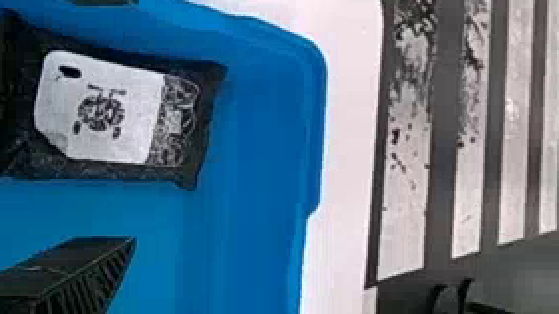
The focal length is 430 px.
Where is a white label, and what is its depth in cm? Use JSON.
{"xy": [98, 98], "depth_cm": 23.3}
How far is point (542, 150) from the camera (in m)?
3.592
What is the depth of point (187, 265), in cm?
31.7
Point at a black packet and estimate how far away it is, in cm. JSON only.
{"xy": [18, 156], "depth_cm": 21.9}
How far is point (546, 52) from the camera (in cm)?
365.9
